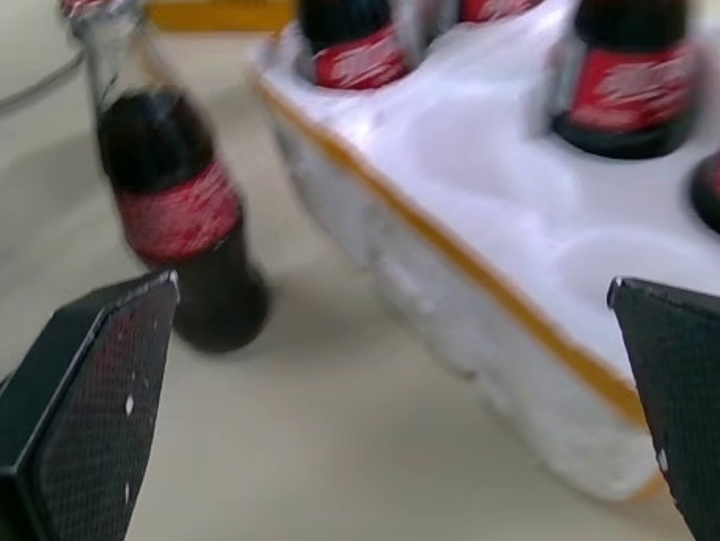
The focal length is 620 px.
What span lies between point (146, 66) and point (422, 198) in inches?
4.46

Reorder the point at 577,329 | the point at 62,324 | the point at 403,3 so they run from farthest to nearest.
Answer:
the point at 403,3
the point at 577,329
the point at 62,324

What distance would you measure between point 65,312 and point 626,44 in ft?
0.802

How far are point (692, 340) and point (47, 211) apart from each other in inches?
16.10

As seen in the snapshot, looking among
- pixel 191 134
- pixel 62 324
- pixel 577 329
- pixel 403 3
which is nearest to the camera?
pixel 62 324

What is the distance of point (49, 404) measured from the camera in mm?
59

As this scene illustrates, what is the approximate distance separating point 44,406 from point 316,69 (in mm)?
256

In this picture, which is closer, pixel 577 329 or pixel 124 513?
pixel 124 513

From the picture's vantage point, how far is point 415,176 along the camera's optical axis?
0.243 metres

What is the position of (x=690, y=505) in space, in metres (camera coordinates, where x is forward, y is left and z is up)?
(0.084, -0.042, -0.030)

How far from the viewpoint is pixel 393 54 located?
29.3 cm

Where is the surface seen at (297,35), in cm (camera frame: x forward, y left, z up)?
(29.5, 3.0, 11.3)

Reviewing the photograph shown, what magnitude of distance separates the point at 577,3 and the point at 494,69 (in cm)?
4.4

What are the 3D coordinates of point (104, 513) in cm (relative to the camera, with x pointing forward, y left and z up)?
(6.8, 2.9, -2.8)

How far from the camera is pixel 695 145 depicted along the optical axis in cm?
28.2

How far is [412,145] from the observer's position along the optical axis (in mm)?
267

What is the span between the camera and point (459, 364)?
0.275 metres

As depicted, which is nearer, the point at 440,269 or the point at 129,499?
the point at 129,499

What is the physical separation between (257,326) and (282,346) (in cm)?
1.6

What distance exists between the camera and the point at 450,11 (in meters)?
0.319

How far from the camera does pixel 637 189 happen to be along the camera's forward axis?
0.263 m

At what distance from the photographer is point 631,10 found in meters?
0.243

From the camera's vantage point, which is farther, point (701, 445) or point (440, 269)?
point (440, 269)
